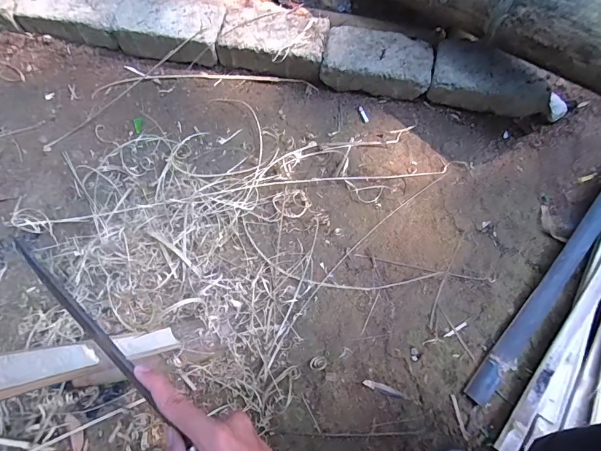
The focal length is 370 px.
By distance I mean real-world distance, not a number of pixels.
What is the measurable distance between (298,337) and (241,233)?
196mm

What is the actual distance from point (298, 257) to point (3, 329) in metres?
0.48

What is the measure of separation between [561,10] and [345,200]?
414 mm

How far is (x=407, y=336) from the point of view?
0.59m

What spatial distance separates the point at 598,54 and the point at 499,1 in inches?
6.27

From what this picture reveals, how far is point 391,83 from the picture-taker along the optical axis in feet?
2.31

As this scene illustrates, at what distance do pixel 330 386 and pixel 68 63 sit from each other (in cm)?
82.0

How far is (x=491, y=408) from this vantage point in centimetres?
55.1

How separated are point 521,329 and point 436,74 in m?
0.46

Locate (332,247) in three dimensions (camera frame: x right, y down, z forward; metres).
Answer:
(0.055, 0.039, 0.645)

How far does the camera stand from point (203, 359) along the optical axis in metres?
0.56

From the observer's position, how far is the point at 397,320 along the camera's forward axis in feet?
1.97

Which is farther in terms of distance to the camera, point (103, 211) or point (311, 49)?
point (311, 49)

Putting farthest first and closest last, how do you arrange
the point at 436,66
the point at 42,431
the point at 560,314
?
the point at 436,66, the point at 560,314, the point at 42,431

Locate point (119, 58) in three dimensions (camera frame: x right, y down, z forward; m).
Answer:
(-0.382, -0.353, 0.790)

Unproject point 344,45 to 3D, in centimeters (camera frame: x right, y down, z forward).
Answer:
(8.3, -34.1, 70.8)

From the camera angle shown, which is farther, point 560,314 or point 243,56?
point 243,56

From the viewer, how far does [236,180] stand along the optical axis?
0.68 metres

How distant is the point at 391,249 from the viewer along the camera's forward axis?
645 mm

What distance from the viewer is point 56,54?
788 millimetres

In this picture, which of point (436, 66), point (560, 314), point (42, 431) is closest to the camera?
point (42, 431)

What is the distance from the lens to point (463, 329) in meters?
0.59

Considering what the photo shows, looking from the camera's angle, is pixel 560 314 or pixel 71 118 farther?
pixel 71 118
